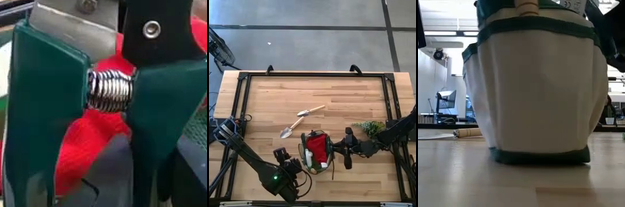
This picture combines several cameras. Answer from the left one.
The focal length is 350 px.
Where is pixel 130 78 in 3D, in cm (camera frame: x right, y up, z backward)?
(0.7, 0.7, -9.2)

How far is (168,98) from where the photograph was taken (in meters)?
0.089

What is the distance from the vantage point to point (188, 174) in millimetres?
79

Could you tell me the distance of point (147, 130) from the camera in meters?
0.092

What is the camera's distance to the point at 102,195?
0.222ft

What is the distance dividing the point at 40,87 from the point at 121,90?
21mm

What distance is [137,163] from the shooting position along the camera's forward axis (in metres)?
0.094

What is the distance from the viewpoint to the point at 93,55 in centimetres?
8.8

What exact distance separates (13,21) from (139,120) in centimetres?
56.6

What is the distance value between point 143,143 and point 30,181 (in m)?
0.034

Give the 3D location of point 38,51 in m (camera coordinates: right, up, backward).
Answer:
(-0.016, 0.013, -0.086)

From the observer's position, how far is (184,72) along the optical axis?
0.285ft

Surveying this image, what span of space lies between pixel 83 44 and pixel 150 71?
1.8 centimetres

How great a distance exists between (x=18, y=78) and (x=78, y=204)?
0.038m

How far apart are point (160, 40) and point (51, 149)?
0.041 m

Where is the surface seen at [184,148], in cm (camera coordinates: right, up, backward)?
(2.2, -1.2, -9.2)

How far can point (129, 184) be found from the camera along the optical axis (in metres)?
0.077

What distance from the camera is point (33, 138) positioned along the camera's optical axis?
95 mm
